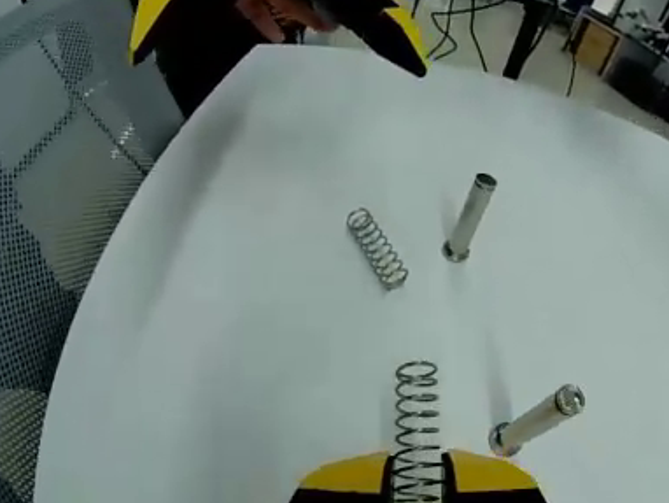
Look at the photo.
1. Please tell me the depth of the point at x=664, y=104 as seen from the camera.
290.9 cm
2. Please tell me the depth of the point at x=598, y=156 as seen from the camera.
34.5 cm
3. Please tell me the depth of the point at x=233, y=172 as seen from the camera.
26.0 cm
